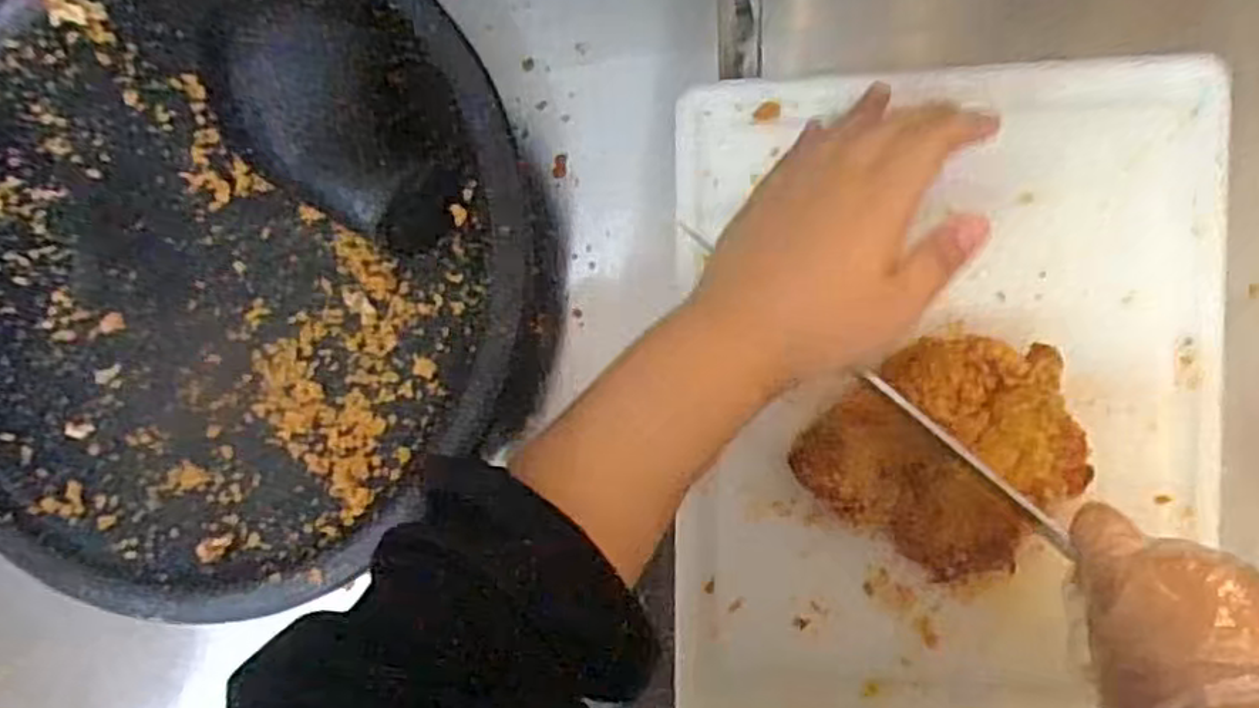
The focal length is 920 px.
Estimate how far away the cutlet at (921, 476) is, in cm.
42.0
